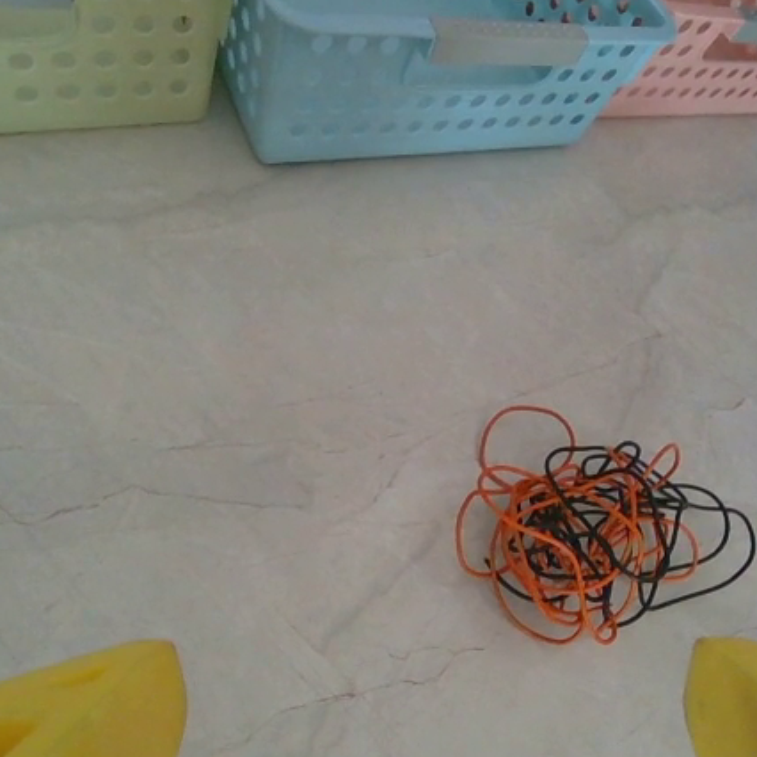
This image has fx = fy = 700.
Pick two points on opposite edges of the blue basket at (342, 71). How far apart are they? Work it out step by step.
Physical size ≈ 20.6 cm
Edges: (224, 73), (637, 73)
Size in pixels = 637 - 224 = 413 px
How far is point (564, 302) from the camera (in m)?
0.35
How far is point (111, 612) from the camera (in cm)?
21.9
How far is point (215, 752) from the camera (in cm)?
21.2
